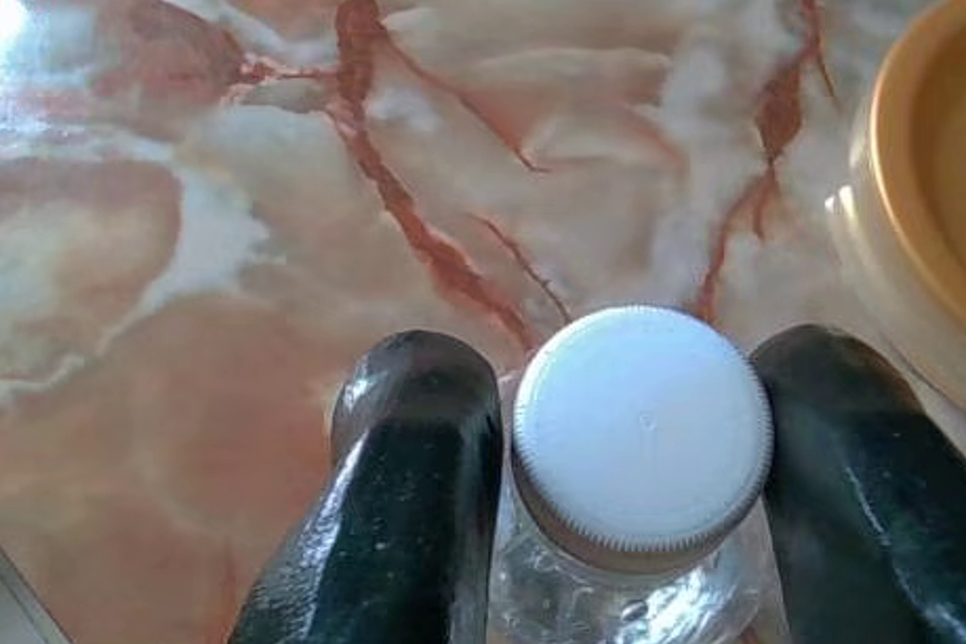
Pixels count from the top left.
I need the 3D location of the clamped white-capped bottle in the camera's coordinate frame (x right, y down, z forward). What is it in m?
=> (0.007, 0.022, 0.089)
